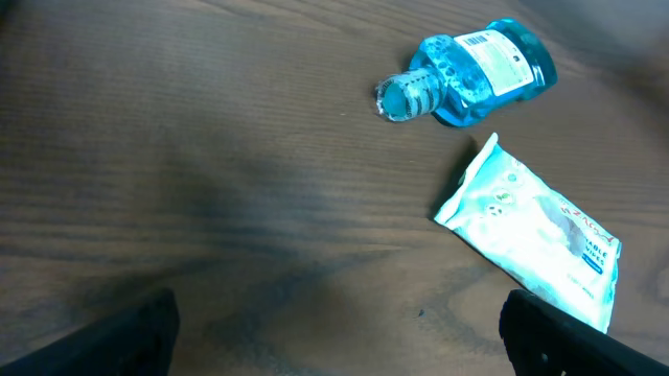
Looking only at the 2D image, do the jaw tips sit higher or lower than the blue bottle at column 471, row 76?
Lower.

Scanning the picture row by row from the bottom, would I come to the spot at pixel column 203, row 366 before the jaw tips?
Yes.

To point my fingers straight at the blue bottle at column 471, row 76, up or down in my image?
Up.

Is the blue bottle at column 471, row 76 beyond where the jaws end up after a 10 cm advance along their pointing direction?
Yes.

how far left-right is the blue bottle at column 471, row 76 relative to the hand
Right 9.8 cm.

